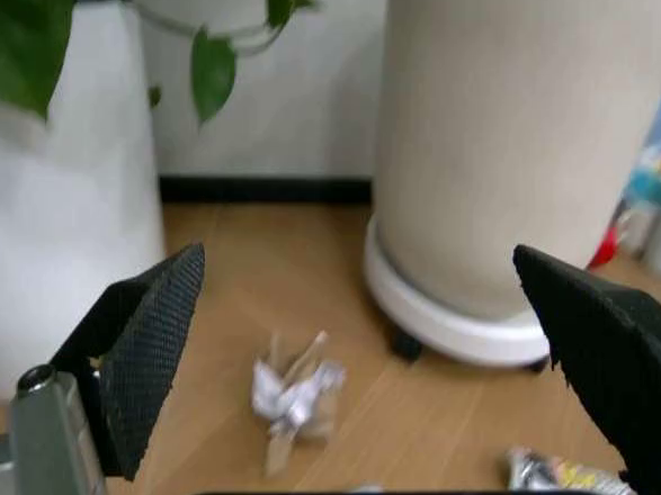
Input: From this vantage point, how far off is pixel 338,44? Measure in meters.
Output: 0.895 meters
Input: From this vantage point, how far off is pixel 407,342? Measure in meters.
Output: 0.685 meters
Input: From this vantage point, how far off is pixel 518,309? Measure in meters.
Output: 0.557 meters
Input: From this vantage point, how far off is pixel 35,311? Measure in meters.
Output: 0.487 meters
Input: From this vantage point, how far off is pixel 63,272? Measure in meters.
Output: 0.486 meters
